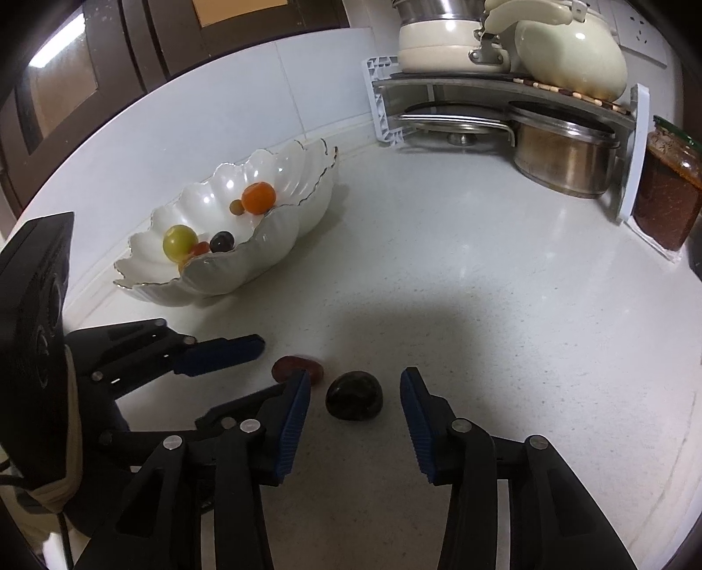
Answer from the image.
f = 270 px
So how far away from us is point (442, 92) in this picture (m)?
0.406 meters.
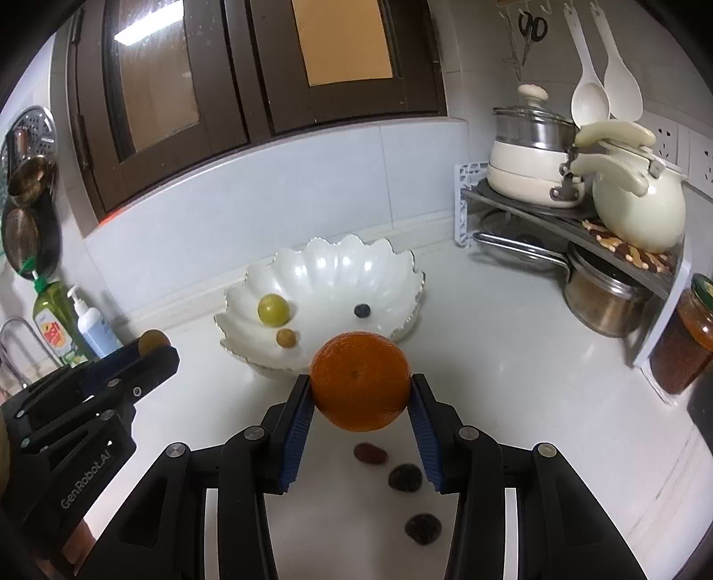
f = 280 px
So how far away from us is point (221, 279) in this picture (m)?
0.452 meters.
